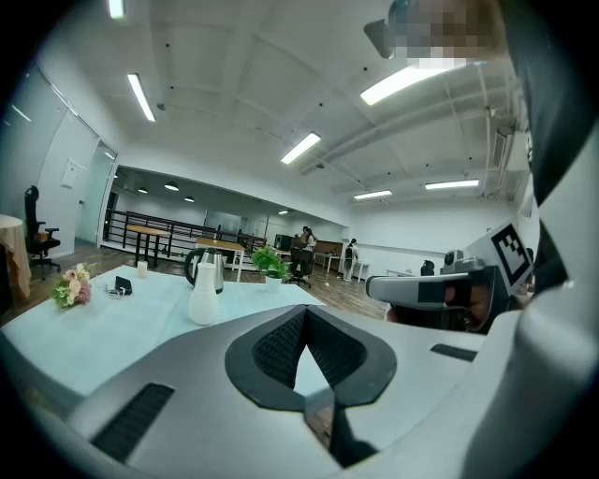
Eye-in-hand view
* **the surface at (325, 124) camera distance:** 254cm
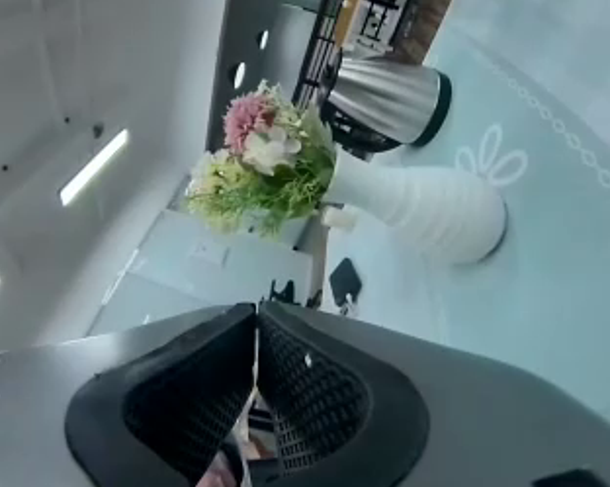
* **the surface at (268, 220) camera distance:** 27cm
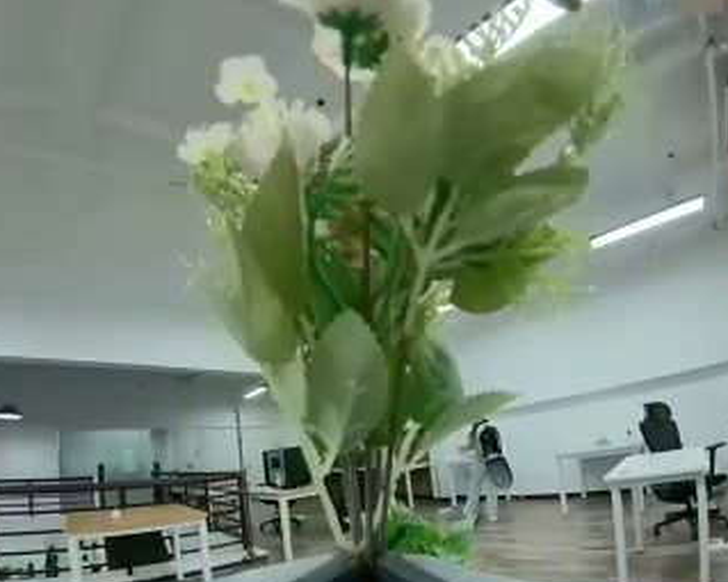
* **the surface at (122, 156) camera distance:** 270cm
